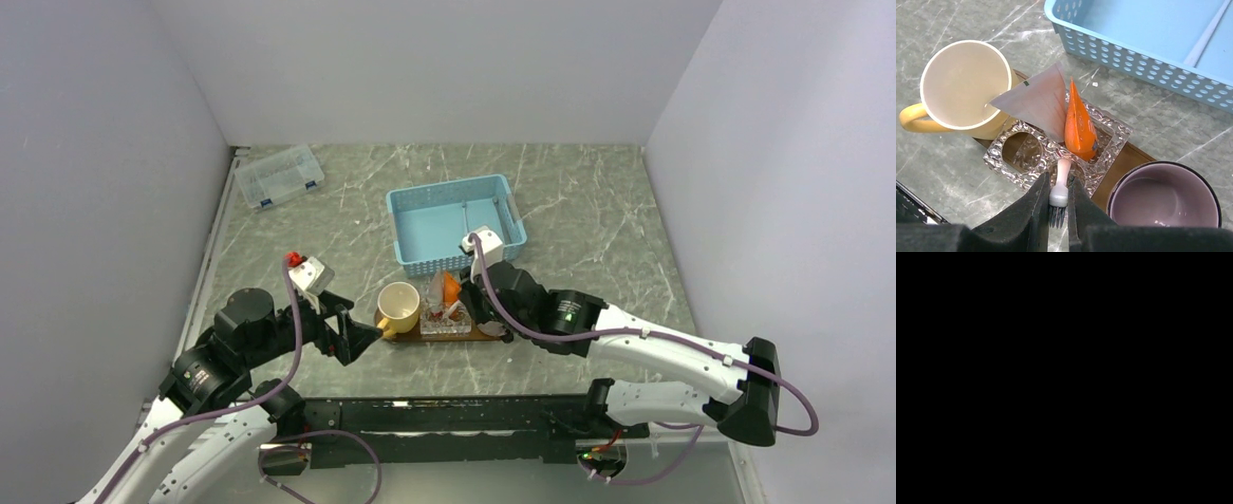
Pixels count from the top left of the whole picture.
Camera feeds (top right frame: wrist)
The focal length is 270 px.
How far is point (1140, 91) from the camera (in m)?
0.344
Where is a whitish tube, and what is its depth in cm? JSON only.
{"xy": [1035, 102], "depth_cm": 17.9}
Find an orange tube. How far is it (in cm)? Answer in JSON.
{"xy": [1079, 124], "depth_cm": 17.3}
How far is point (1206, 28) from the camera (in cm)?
34.4
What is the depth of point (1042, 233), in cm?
10.3
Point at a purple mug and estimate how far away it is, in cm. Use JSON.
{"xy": [1165, 198], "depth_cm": 28.8}
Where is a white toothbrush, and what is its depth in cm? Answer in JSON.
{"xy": [1058, 194], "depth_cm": 12.8}
